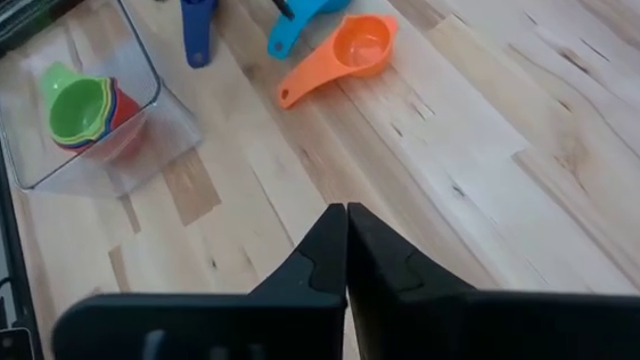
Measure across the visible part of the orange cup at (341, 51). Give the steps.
Actual span ≈ 11.1 cm
Edges: (290, 72), (396, 31)
Span in pixels = √((396 - 290)² + (72 - 31)²) = 114 px
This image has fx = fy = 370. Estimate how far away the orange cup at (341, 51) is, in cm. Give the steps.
Distance from the camera = focal length × actual span / span in pixels = 370 × 11.1 / 114 = 36.0 cm
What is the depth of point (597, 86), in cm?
31.5
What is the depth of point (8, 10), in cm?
53.8
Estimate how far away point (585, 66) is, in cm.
32.3
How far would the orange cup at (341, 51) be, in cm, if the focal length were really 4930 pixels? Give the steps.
Distance from the camera = focal length × actual span / span in pixels = 4930 × 11.1 / 114 = 480.0 cm
